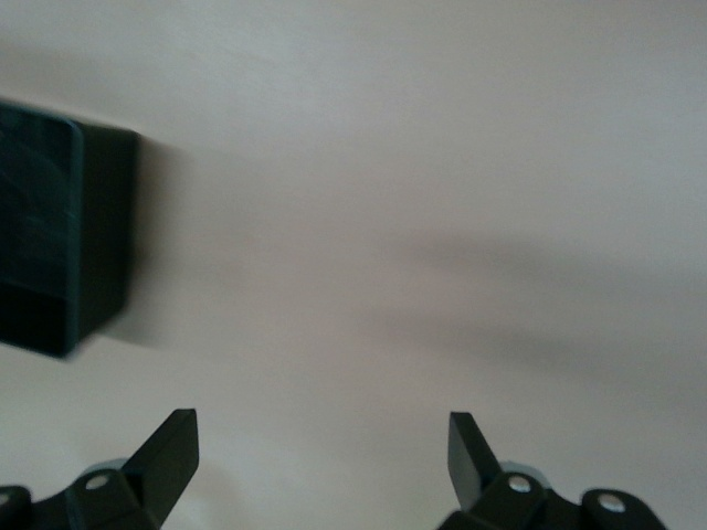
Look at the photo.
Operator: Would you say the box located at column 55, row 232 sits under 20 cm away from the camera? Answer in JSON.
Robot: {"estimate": false}
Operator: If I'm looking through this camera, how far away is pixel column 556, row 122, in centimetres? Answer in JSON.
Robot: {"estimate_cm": 38.3}
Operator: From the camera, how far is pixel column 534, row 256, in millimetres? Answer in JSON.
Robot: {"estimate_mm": 417}
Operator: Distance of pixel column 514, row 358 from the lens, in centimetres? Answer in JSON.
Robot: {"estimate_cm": 44.8}
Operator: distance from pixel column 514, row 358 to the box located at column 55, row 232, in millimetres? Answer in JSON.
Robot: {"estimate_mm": 520}
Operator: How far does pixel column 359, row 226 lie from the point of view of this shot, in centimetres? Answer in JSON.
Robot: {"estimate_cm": 43.0}
